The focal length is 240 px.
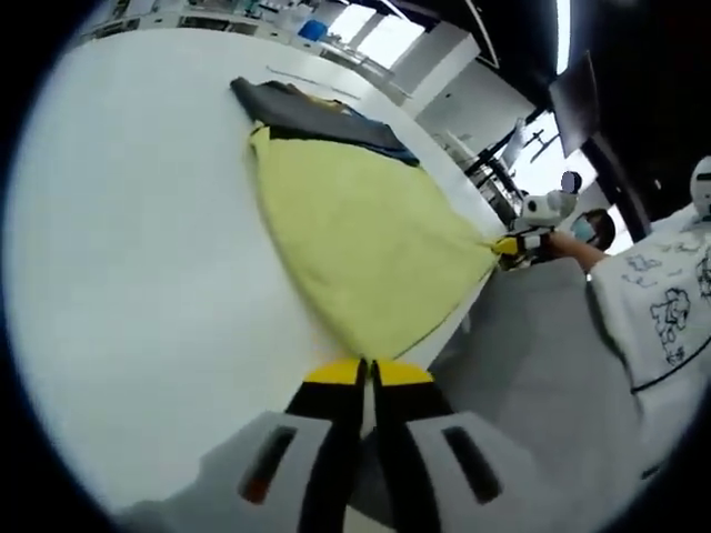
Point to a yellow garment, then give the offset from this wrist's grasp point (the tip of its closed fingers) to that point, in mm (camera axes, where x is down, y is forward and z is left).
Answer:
(361, 240), offset (-67, 74, 2)

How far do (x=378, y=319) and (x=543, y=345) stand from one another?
207 mm

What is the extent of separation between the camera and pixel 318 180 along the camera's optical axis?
213 millimetres

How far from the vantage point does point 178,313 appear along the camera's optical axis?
0.297ft

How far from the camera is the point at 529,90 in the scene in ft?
9.856

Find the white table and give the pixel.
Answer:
[144,255]

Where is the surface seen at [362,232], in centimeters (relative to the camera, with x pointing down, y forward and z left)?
(-2.4, 20.6, 0.3)

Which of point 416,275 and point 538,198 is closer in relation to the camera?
point 416,275

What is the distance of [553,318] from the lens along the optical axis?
0.223 meters

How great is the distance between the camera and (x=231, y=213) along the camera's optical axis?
0.143 m

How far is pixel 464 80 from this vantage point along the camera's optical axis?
380.1cm

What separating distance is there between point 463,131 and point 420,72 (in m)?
1.631

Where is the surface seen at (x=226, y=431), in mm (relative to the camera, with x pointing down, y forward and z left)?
(83, 75, 68)

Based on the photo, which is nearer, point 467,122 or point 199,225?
point 199,225

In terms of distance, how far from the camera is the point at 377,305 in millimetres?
166

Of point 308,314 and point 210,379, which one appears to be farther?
point 308,314

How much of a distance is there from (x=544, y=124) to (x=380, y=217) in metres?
5.502

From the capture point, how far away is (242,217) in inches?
5.79

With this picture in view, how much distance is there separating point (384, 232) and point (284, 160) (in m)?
0.121
